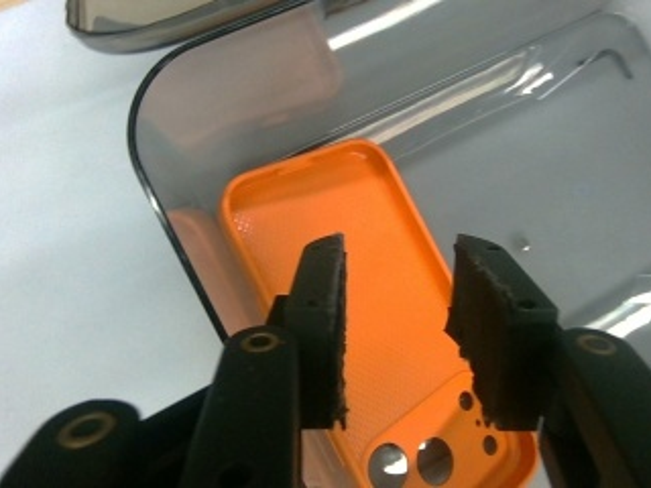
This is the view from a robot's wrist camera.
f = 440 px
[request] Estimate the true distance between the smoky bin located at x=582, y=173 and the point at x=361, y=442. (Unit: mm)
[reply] Around 160 millimeters.
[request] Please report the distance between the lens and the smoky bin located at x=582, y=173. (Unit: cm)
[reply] Around 20.2 centimeters.
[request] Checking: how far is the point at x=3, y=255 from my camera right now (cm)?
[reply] Around 19.1 centimeters.
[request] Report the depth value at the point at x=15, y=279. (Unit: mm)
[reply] Around 190 millimeters.
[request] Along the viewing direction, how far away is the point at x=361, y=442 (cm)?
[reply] Around 17.9 centimeters.
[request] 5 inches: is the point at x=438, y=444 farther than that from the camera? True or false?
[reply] True.
